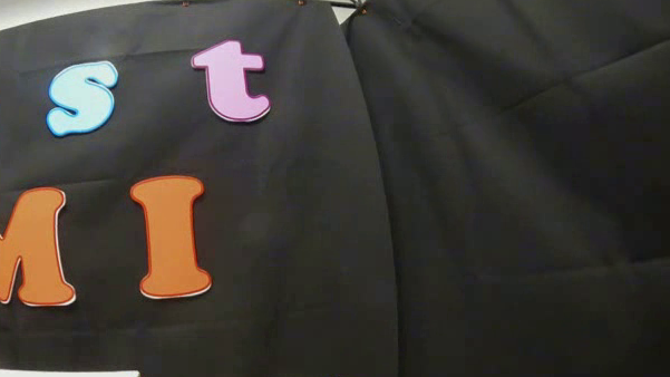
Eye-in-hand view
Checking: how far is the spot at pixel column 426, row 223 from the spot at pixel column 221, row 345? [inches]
~23.3 in
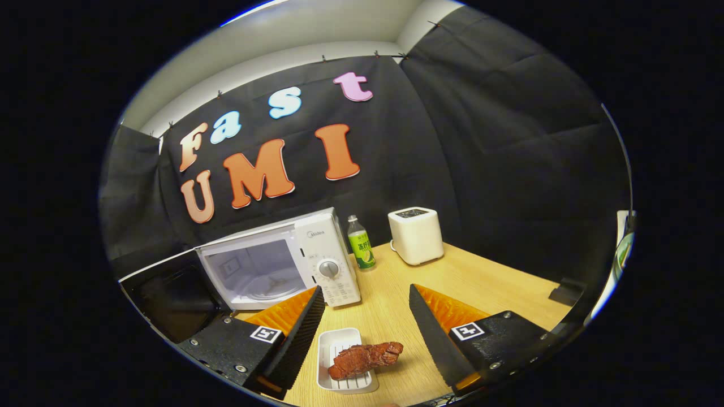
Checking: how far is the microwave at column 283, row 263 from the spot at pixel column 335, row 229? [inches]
~14.6 in
